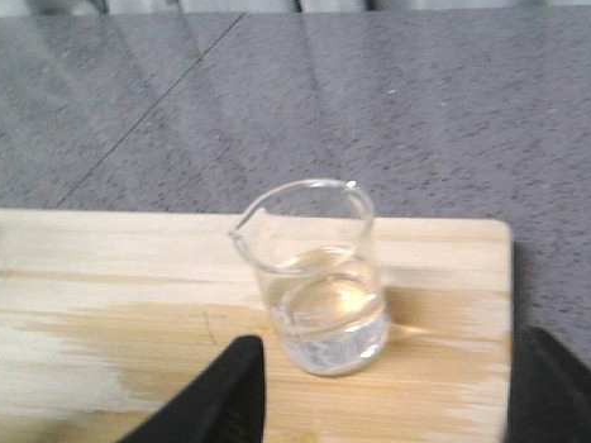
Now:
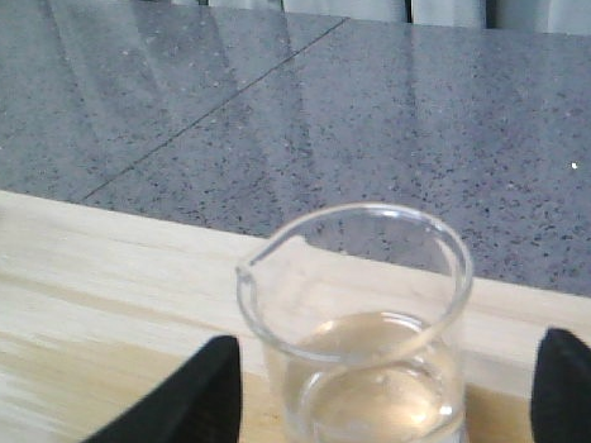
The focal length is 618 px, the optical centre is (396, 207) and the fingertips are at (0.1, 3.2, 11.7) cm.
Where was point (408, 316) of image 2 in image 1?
[339, 247]
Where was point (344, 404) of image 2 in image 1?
[310, 301]
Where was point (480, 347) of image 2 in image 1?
[391, 262]
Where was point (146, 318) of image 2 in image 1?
[149, 283]
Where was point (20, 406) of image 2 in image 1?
[77, 355]
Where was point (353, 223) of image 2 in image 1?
[295, 194]
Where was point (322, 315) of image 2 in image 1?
[287, 255]
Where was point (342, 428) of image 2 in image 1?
[311, 316]
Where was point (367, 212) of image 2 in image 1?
[304, 186]
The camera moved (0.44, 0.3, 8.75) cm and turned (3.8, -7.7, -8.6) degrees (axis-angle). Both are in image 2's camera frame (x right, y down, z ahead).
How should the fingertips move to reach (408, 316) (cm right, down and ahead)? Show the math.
In image 1: (339, 247)
Lens distortion: small
Corrected for the turn = (339, 247) rotated by (-3.8, 7.7, 8.6) degrees = (413, 285)
Parallax in y = 285 − 316 = -31 px
Pixels from centre = 285 − 207 = 78 px
Depth = (focal length × move down − pixels from centre × move ahead) ÷ parallax = (618 × 0.3 − 78 × 8.75) ÷ (-31) = (185.4 − 682.5) ÷ (-31) = -497.1 ÷ (-31) = 16.0 cm
Right of the camera = (x − centre x) × depth ÷ focal length = (408 − 396) × 16.0 ÷ 618 = 0.3 cm
Down from the camera = (y − centre y) × depth ÷ focal length = (316 − 207) × 16.0 ÷ 618 = 2.8 cm
From the fingertips = (right, down, depth) − fingertips = (0.3, 2.8, 16.0) − (0.1, 3.2, 11.7) = (0.2, -0.4, 4.3) cm
Between the fingers? no
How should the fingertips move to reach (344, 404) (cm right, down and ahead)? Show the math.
In image 1: (310, 301)
Lens distortion: small
Corrected for the turn = (310, 301) rotated by (-3.8, 7.7, 8.6) degrees = (377, 334)
Parallax in y = 334 − 404 = -70 px
Pixels from centre = 334 − 207 = 127 px
Depth = (focal length × move down − pixels from centre × move ahead) ÷ parallax = (618 × 0.3 − 127 × 8.75) ÷ (-70) = (185.4 − 1111.25) ÷ (-70) = -925.85 ÷ (-70) = 13.2 cm
Right of the camera = (x − centre x) × depth ÷ focal length = (344 − 396) × 13.2 ÷ 618 = -1.1 cm
Down from the camera = (y − centre y) × depth ÷ focal length = (404 − 207) × 13.2 ÷ 618 = 4.2 cm
From the fingertips = (right, down, depth) − fingertips = (-1.1, 4.2, 13.2) − (0.1, 3.2, 11.7) = (-1.2, 1.0, 1.5) cm
Between the fingers? maybe
